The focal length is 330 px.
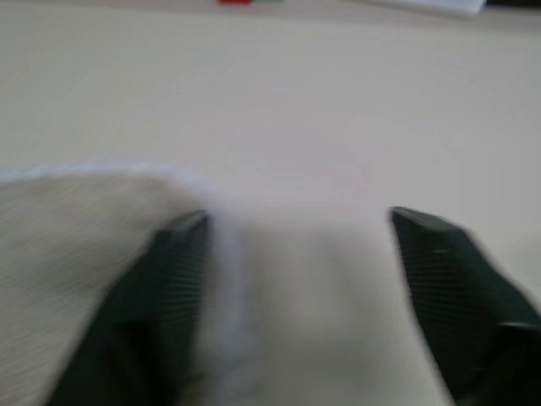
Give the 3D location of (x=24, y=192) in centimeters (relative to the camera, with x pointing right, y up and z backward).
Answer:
(-8.5, 0.4, -11.6)

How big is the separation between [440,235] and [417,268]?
0.012m

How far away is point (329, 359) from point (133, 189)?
0.272ft

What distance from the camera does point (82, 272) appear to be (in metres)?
0.100

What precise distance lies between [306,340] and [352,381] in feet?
0.059

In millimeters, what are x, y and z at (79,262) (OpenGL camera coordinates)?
(-57, -18, -102)

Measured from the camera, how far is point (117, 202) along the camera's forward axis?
0.378ft

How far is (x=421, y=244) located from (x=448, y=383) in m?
0.030

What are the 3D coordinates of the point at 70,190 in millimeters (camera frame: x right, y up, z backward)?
(-69, 5, -118)

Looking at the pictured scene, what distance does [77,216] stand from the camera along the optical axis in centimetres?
11.5

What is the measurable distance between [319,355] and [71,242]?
8.6cm

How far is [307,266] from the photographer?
0.120m

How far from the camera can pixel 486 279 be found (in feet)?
0.212

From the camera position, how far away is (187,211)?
10.9cm

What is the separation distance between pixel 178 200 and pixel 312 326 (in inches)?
2.30

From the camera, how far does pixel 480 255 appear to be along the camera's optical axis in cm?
7.0

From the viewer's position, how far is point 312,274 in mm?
118

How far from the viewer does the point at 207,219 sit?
0.327 feet
